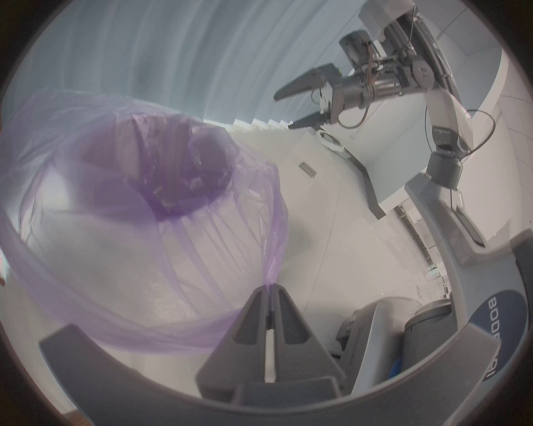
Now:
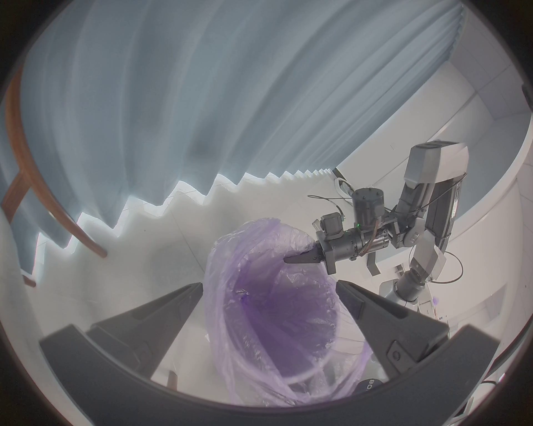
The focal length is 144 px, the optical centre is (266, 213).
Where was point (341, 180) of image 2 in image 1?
[322, 133]
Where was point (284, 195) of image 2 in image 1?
[259, 141]
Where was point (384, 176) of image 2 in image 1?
[366, 120]
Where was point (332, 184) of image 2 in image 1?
[314, 135]
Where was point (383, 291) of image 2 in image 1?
[415, 188]
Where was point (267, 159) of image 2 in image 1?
[229, 98]
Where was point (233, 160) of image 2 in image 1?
[188, 101]
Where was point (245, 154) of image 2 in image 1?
[199, 89]
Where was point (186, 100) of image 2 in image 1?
out of view
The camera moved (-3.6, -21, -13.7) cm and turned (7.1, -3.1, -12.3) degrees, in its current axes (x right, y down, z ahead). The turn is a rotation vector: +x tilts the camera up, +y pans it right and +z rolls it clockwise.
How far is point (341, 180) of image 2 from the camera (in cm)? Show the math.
Match in image 1: (322, 133)
Lens distortion: too large to triangulate
Depth by eye ~ 189.7 cm
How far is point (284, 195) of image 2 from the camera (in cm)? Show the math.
Match in image 1: (259, 141)
Lens distortion: too large to triangulate
Depth by eye ~ 103.3 cm
